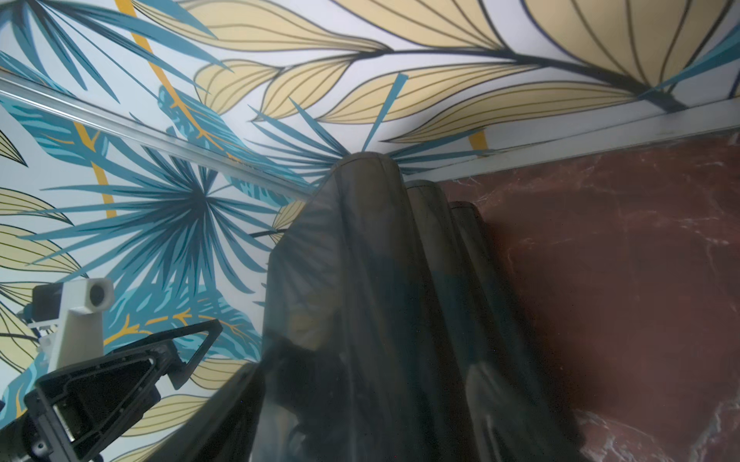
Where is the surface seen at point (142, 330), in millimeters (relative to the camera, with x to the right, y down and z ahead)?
(-471, 207, 555)

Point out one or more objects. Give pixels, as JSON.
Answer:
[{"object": "dark cabinet", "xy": [360, 279]}]

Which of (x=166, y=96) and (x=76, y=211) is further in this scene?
(x=76, y=211)

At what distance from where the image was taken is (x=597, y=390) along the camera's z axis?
0.623ft

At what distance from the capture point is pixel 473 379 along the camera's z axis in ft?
0.298

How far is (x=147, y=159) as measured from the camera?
1.851 ft

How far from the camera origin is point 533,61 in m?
0.199

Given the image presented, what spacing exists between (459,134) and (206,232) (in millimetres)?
591

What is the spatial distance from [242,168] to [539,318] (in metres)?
0.649

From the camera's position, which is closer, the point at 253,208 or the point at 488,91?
the point at 488,91

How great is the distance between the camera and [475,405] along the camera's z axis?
9.0cm

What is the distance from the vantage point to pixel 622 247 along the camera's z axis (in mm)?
198

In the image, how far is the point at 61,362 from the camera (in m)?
0.224

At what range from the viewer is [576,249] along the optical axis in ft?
0.725

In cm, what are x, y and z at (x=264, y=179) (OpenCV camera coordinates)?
(-25.6, -11.5, 67.3)

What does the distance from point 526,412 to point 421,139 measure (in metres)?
0.314

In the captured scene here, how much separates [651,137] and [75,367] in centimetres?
47.7

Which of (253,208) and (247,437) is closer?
(247,437)
